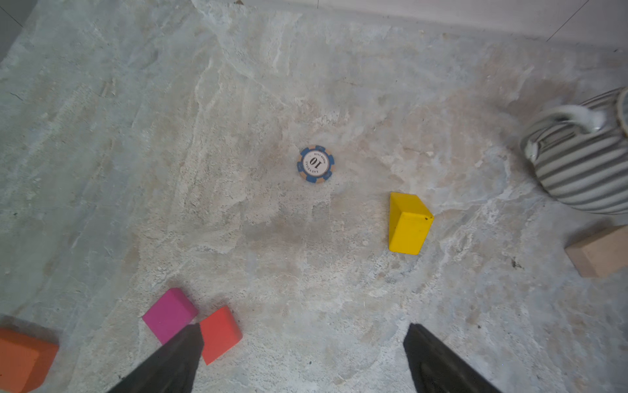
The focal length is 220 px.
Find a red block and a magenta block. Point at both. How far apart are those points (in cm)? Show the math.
Red block: at (220, 333), depth ≈ 18.1 cm
Magenta block: at (169, 314), depth ≈ 18.4 cm
Difference in the image plane ≈ 4.6 cm
Depth difference = 18.4 − 18.1 = 0.3 cm
Distance = √(difference in the image plane² + depth difference²) = √(4.6² + 0.3²) = 4.6 cm
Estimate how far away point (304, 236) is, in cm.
21.8
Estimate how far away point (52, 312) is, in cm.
19.6
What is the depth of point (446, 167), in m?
0.241
